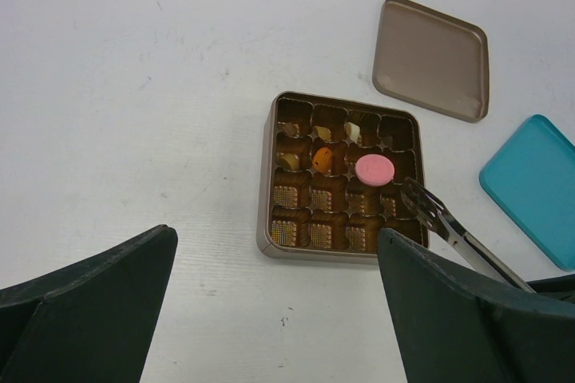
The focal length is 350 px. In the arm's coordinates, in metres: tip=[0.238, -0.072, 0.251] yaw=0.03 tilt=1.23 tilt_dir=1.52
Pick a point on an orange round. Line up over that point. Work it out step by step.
Orange round: at (322, 161)
Spot straight below the gripper: (231, 282)
Gap right in the picture: about 0.094 m
Gap up in the picture: about 0.137 m
Picture right, in the arm's axes = (cos(yaw), sin(yaw)) = (cos(0.03), sin(0.03)) = (1.000, 0.030)
Picture up, in the arm's axes = (-sin(yaw), cos(yaw)) = (-0.030, 1.000)
Move = gap right * picture right + gap up * picture up = 0.094 * (1.000, 0.030) + 0.137 * (-0.030, 1.000) = (0.090, 0.140) m
Goal = tip + move = (0.238, -0.072) + (0.090, 0.140) = (0.328, 0.068) m
Distance to move = sqrt(0.090^2 + 0.140^2) = 0.166 m
Lined up already (within 0.02 m)? 0.166 >= 0.02, so no
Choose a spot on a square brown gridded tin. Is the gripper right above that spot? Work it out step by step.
Square brown gridded tin: at (324, 213)
Spot straight below the gripper: (231, 282)
Gap right in the picture: about 0.100 m
Gap up in the picture: about 0.078 m
Picture right, in the arm's axes = (cos(yaw), sin(yaw)) = (cos(0.03), sin(0.03)) = (1.000, 0.030)
Picture up, in the arm's axes = (-sin(yaw), cos(yaw)) = (-0.030, 1.000)
Move = gap right * picture right + gap up * picture up = 0.100 * (1.000, 0.030) + 0.078 * (-0.030, 1.000) = (0.098, 0.081) m
Goal = tip + move = (0.238, -0.072) + (0.098, 0.081) = (0.336, 0.009) m
Distance to move = sqrt(0.098^2 + 0.081^2) = 0.127 m
Lined up (within 0.02 m)? 0.127 >= 0.02, so no
